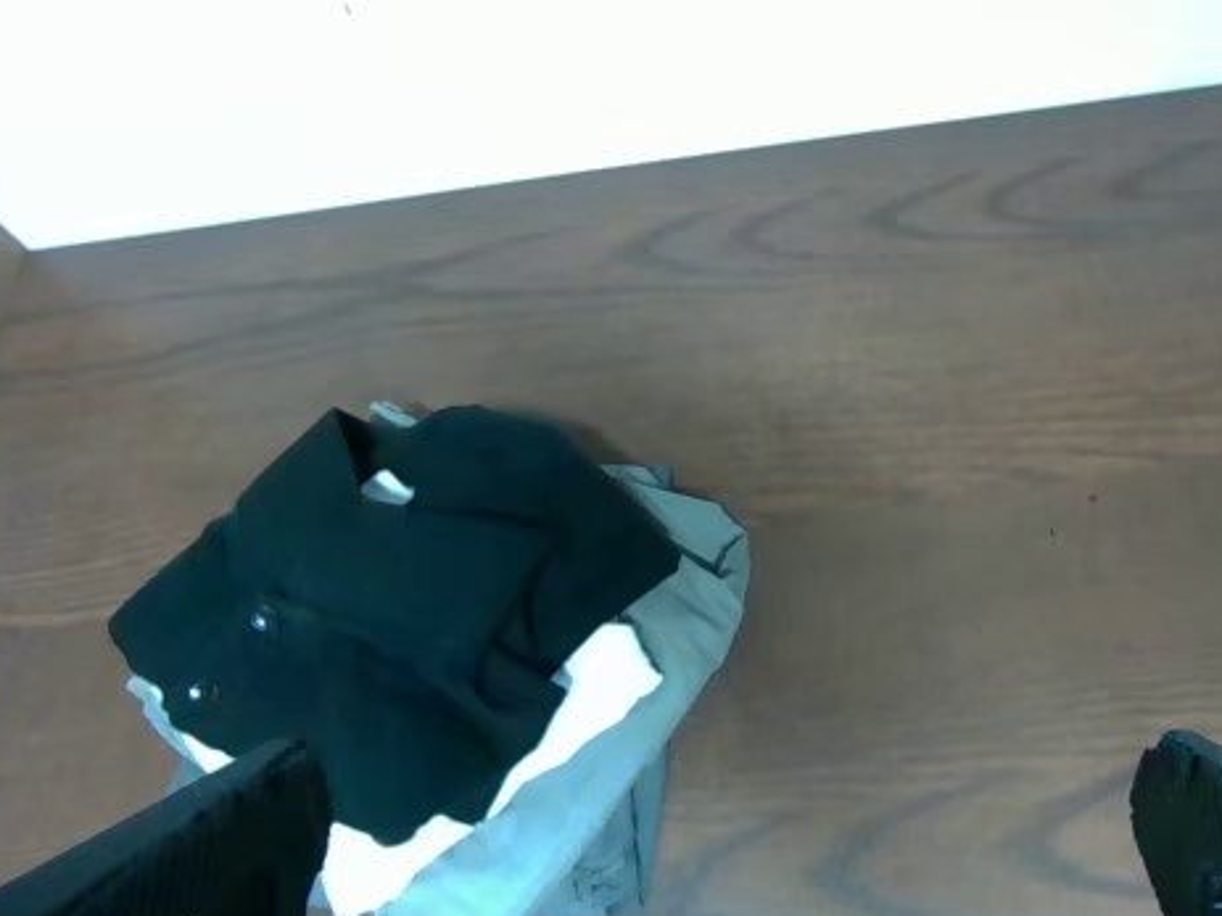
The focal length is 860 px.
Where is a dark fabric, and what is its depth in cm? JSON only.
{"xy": [362, 624], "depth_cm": 40.1}
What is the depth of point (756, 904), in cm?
46.7
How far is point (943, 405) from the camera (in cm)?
60.5
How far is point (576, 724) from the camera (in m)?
0.44
